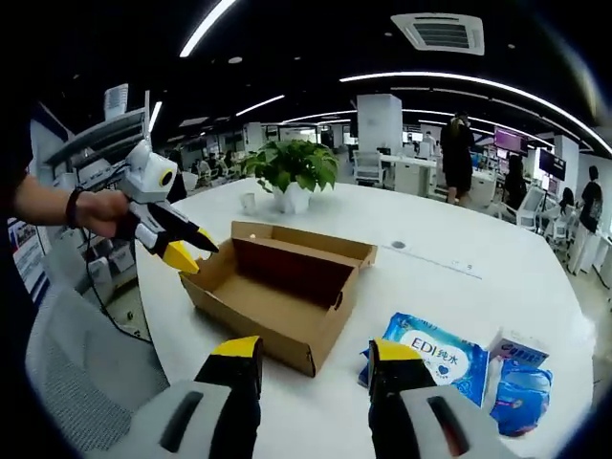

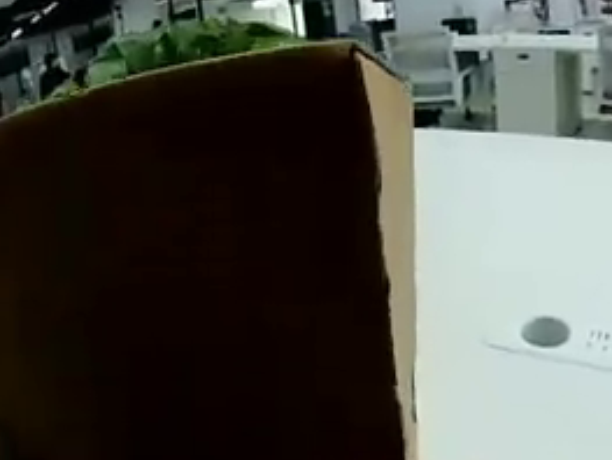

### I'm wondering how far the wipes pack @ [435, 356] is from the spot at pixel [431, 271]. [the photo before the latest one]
approximately 10.1 in

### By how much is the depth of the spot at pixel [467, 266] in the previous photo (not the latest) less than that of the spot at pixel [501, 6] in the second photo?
171.1 in

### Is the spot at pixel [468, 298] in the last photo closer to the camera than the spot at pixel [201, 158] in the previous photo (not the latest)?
yep

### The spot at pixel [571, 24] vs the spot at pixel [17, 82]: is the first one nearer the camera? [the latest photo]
yep

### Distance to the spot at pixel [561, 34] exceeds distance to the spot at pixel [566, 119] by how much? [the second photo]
approximately 61.5 in

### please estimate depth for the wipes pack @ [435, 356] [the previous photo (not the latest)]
approximately 8.0 in

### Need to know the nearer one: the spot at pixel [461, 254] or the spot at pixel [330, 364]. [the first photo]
the spot at pixel [330, 364]

